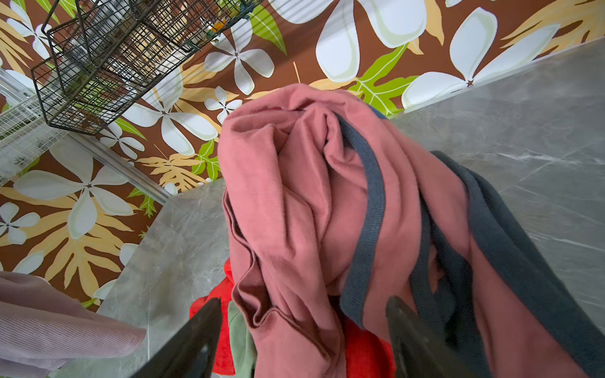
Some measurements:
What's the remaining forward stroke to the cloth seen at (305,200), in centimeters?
7.7 cm
